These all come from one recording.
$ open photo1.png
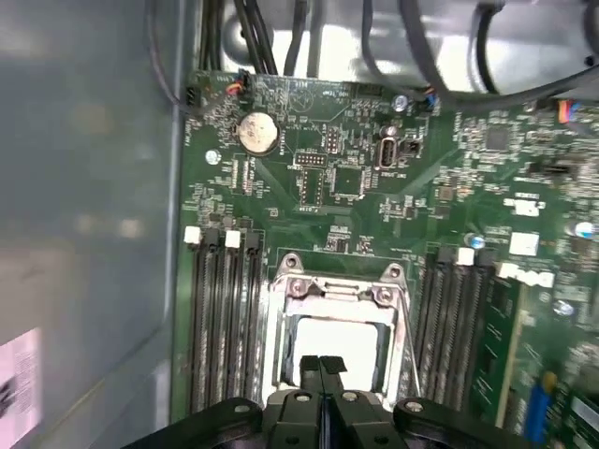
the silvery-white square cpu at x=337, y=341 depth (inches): 7.9
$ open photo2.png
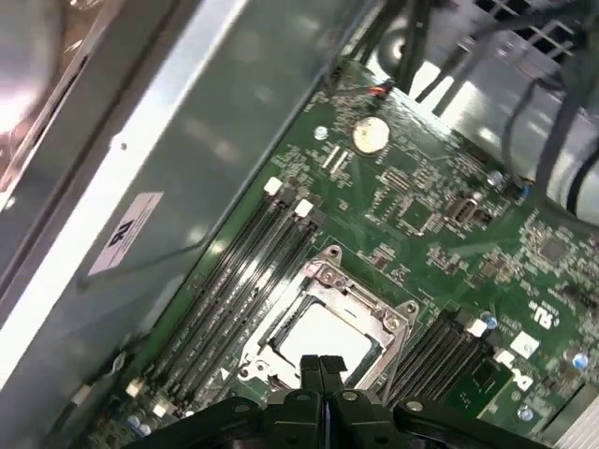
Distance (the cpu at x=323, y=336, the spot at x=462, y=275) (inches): 3.5
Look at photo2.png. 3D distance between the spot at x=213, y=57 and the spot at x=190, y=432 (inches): 3.5
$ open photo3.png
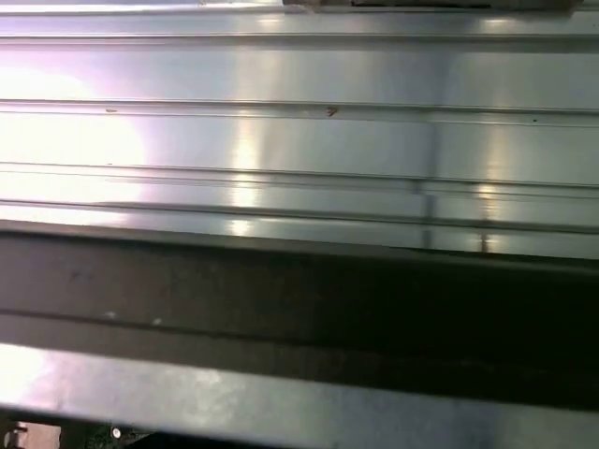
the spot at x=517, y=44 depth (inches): 7.9
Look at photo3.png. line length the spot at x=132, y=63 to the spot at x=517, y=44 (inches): 8.6
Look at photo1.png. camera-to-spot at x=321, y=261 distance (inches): 8.0
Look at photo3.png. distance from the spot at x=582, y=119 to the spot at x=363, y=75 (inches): 4.7
